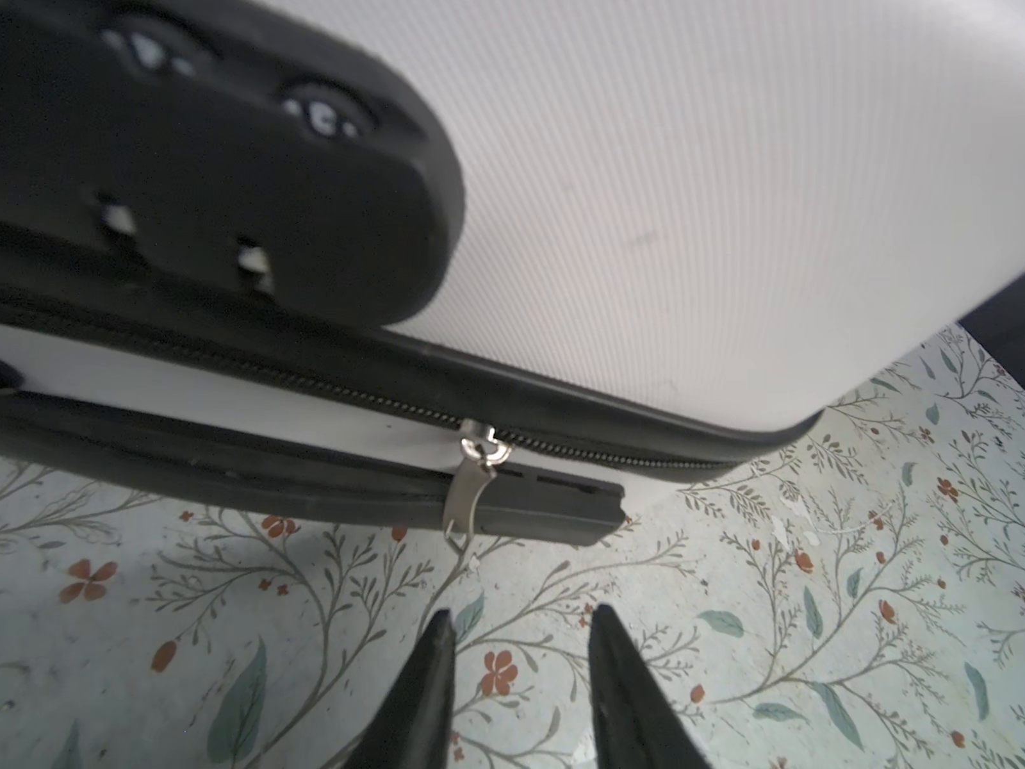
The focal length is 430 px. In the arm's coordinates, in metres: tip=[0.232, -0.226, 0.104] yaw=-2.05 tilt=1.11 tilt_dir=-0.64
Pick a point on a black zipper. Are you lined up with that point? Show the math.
Black zipper: pixel (194, 356)
Going straight down, the gripper lands at: (440, 670)
Error right in the image ~ -0.072 m
Error up in the image ~ 0.041 m
Image right, in the arm's axes = (cos(yaw), sin(yaw)) = (cos(-2.05), sin(-2.05)) = (-0.461, -0.887)
Image up, in the arm's axes = (-sin(yaw), cos(yaw)) = (0.887, -0.461)
Move = error right * image right + error up * image up = -0.072 * (-0.461, -0.887) + 0.041 * (0.887, -0.461) = (0.070, 0.045) m
New position = tip + move = (0.232, -0.226) + (0.070, 0.045) = (0.302, -0.181) m
Length of the move = sqrt(0.070**2 + 0.045**2) = 0.083 m
Lined up (within 0.02 m)? 0.083 >= 0.02, so no
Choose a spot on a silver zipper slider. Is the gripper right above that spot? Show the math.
Silver zipper slider: pixel (484, 452)
Going straight down, the gripper lands at: (440, 670)
Error right in the image ~ -0.013 m (measured parallel to the ground, though from here the point appears right of the landing spot)
Error up in the image ~ 0.033 m
Image right, in the arm's axes = (cos(yaw), sin(yaw)) = (cos(-2.05), sin(-2.05)) = (-0.461, -0.887)
Image up, in the arm's axes = (-sin(yaw), cos(yaw)) = (0.887, -0.461)
Move = error right * image right + error up * image up = -0.013 * (-0.461, -0.887) + 0.033 * (0.887, -0.461) = (0.035, -0.004) m
New position = tip + move = (0.232, -0.226) + (0.035, -0.004) = (0.267, -0.230) m
Length of the move = sqrt(0.035**2 + (-0.004)**2) = 0.035 m
Lined up (within 0.02 m)? 0.035 >= 0.02, so no
